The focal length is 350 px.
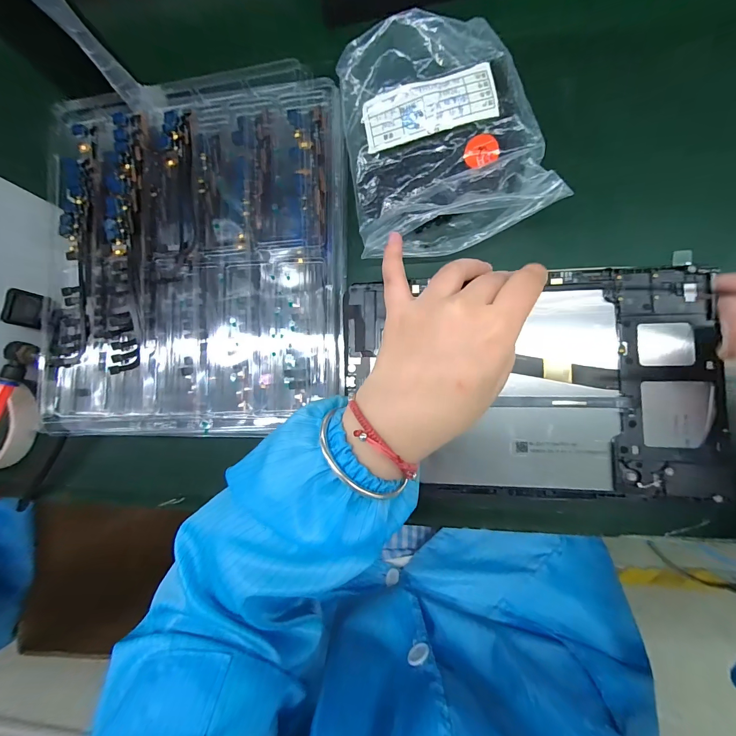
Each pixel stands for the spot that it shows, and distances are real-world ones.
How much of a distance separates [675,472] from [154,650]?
342mm

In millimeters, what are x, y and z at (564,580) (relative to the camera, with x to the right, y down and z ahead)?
(205, 222, 361)

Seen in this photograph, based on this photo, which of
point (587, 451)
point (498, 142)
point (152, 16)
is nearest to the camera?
point (587, 451)

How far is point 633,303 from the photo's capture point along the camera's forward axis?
0.226 meters

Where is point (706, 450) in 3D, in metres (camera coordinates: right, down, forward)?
(0.210, 0.051, 0.214)

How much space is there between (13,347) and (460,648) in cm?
45.4

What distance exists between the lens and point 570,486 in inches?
8.79

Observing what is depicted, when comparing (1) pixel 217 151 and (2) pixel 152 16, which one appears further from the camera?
(2) pixel 152 16

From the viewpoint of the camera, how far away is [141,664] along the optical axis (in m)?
0.211

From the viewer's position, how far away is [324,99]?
0.856 ft

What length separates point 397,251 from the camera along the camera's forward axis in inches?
8.08

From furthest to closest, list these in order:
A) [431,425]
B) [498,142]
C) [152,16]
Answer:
1. [152,16]
2. [498,142]
3. [431,425]

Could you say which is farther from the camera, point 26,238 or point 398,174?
point 26,238

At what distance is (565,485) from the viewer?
0.224 metres

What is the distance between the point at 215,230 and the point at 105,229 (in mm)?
85

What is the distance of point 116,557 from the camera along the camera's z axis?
0.566 metres

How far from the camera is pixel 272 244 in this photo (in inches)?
10.14

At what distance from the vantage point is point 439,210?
0.767 feet

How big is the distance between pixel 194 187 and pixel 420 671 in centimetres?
41.3

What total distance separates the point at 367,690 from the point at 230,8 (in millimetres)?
1341

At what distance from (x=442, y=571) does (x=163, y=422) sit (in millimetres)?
317

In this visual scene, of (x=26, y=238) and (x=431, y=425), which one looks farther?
(x=26, y=238)

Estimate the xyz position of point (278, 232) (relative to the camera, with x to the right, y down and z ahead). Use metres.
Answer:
(-0.067, -0.102, 0.258)
